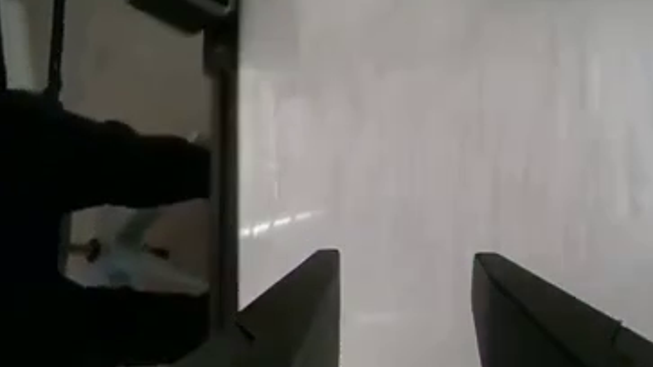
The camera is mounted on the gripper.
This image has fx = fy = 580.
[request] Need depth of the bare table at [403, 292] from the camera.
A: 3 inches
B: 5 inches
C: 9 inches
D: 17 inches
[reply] C
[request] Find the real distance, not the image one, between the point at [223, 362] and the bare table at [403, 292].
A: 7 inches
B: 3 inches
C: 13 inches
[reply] A
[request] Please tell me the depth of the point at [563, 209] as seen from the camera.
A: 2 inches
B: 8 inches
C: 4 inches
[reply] B
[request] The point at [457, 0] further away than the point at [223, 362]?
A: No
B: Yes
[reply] B
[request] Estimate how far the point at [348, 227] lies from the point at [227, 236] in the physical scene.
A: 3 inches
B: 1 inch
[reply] A
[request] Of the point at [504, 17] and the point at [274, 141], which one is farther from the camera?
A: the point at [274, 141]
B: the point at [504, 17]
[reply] A
